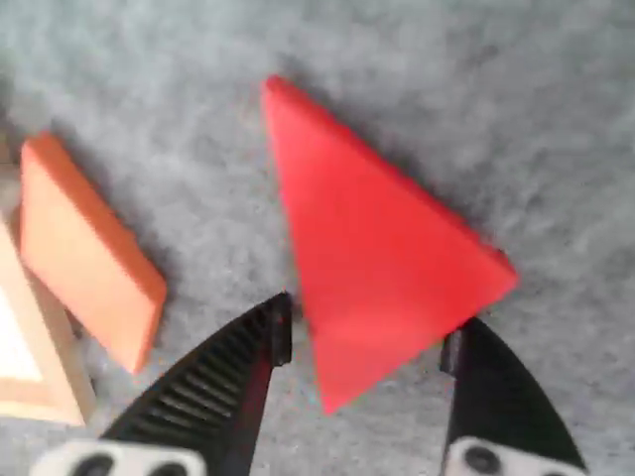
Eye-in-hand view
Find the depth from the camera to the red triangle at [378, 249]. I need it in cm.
9.6
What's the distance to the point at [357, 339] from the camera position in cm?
11.3
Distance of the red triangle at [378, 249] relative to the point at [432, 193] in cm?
1.6
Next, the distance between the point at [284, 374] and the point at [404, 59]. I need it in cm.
10.0
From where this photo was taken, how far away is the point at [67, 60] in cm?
9.0
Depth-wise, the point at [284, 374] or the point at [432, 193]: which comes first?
point at [432, 193]
